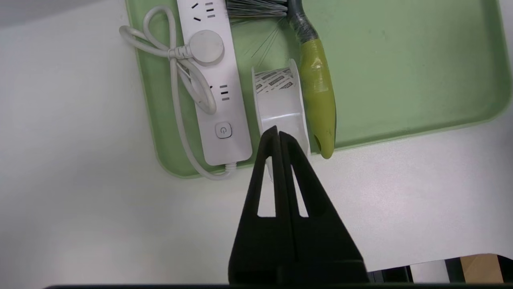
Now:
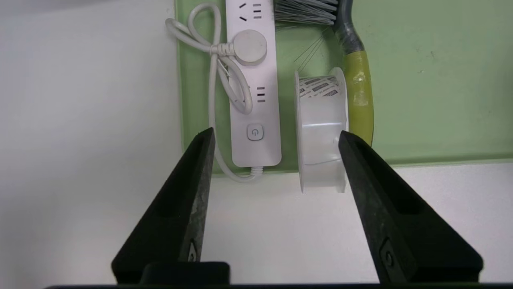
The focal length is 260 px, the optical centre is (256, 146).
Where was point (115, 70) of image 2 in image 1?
[75, 84]
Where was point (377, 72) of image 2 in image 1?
[334, 56]
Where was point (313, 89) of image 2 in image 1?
[270, 83]
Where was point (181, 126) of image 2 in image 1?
[151, 132]
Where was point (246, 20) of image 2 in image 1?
[200, 20]
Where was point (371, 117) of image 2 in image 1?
[332, 102]
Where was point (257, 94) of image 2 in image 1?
[221, 93]
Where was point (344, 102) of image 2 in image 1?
[299, 93]
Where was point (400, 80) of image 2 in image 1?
[357, 62]
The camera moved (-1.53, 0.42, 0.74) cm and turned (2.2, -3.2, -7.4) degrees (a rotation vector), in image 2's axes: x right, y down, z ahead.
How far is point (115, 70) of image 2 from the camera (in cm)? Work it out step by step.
In image 1: (75, 84)
Lens distortion: small
With the camera's turn undone = (75, 84) rotated by (-2.2, 3.2, 7.4) degrees = (106, 76)
Parallax in x = 106 - 115 = -9 px, too small to triangulate
Estimated depth: about 30.9 cm
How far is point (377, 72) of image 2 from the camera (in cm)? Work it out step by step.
In image 1: (334, 56)
Lens distortion: small
With the camera's turn undone = (334, 56) rotated by (-2.2, 3.2, 7.4) degrees = (360, 77)
Parallax in x = 360 - 377 = -17 px
Pixels from centre = 360 - 256 = 104 px
Depth = (focal length * move right - pixels from centre * move ahead) / parallax = (260 * (-1.53) - 104 * 0.74) / (-17) = (-397.8 - 76.96) / (-17) = -474.76 / (-17) = 27.9 cm
